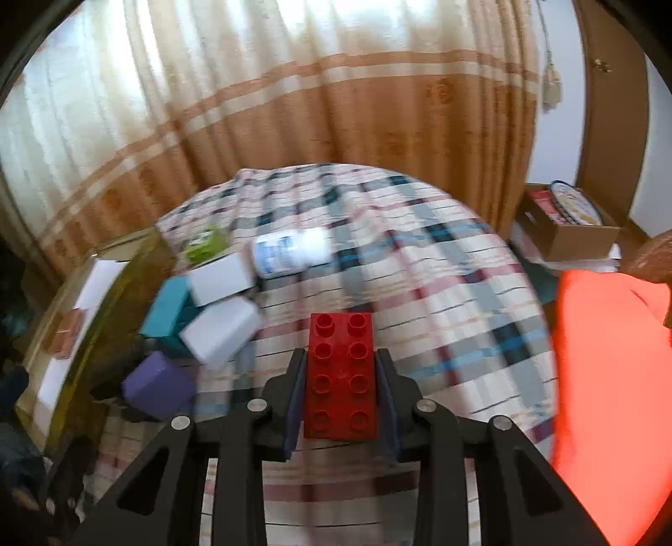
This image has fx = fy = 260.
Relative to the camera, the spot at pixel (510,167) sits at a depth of 537 millimeters.
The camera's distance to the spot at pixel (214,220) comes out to 310 millimeters.
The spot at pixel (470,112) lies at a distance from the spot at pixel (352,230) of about 526 millimeters.
